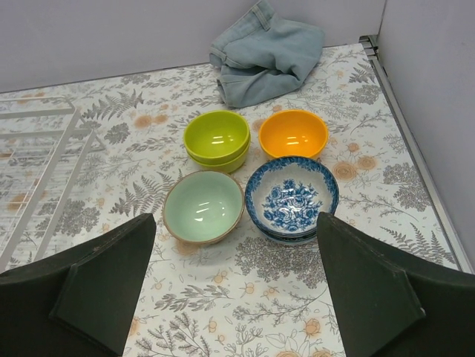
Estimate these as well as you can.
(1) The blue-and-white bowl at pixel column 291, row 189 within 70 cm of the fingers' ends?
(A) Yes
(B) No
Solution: (A)
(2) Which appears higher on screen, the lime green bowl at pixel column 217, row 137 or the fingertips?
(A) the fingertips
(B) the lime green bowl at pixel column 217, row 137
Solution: (B)
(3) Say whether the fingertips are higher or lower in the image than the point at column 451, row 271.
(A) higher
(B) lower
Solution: (A)
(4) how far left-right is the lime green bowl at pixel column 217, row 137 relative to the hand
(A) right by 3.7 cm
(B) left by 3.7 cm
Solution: (B)
